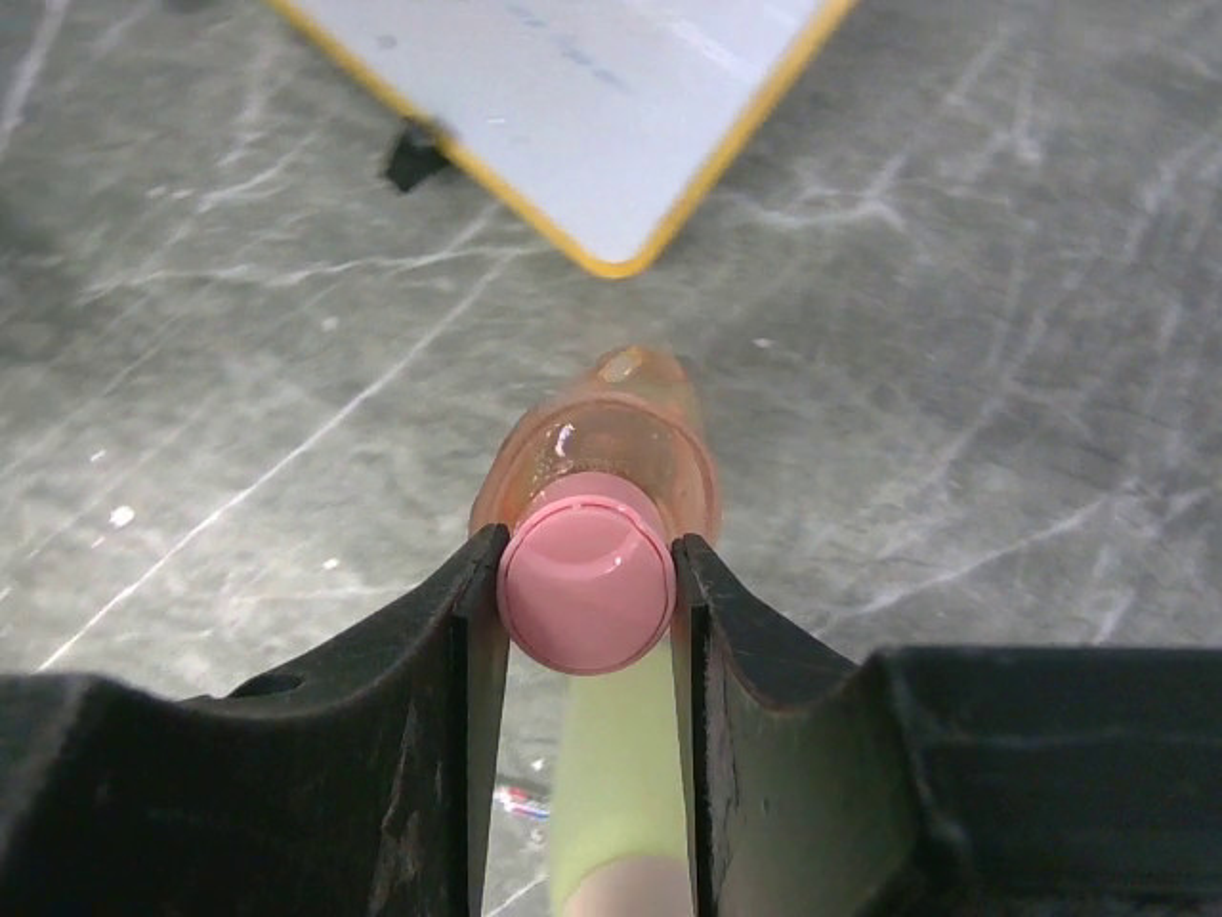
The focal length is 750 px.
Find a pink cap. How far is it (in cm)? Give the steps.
Pixel: (587, 568)
Edges: (587, 472), (587, 673)
Size in the image = 673 - 472 = 201 px
Actual size: about 3.5 cm
Distance from the camera = focal length * actual size / size in the image = 750 * 3.5 / 201 = 13.1 cm
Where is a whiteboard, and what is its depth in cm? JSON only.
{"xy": [600, 113], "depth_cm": 27.2}
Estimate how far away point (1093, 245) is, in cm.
32.7
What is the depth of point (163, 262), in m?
0.328
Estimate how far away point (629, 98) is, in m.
0.265
